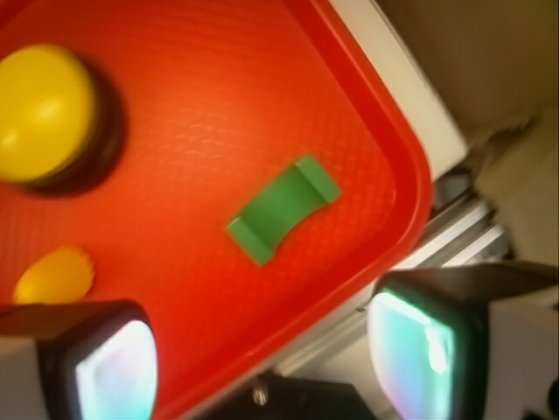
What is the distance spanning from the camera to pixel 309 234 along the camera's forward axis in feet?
0.65

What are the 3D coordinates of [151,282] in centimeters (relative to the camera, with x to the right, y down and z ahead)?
(-7.7, 4.6, 19.3)

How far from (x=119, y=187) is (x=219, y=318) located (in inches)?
4.35

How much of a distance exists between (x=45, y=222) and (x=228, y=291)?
13.2 centimetres

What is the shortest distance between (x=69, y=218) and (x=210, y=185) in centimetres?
9.6

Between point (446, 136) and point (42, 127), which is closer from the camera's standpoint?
point (42, 127)

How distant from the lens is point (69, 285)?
0.579 feet

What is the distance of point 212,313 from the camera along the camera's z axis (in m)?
0.20

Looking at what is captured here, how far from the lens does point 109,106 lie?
0.606 ft

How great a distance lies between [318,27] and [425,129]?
10.6 cm

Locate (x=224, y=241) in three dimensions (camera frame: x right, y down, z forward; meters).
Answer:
(-0.028, 0.018, 0.195)

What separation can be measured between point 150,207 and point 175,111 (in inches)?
2.59

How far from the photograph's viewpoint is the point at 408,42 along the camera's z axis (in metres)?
0.20

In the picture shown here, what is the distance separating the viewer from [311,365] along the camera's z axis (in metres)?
0.20

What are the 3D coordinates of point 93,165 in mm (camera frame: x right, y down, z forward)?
(-114, -32, 185)

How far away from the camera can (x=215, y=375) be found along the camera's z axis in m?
0.18

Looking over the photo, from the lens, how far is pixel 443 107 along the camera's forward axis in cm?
21.1

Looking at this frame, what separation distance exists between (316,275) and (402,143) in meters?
0.10

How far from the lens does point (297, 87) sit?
0.20 meters
